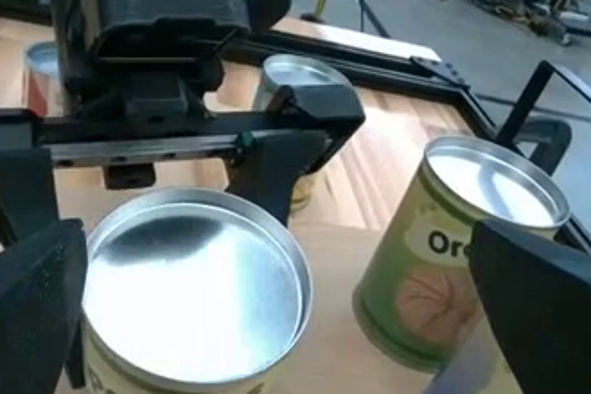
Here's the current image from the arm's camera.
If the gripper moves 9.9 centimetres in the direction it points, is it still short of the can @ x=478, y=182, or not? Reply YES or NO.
YES
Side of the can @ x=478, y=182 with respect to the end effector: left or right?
Right
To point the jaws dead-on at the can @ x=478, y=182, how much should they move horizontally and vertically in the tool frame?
10.0 centimetres to the right; 5.5 centimetres down
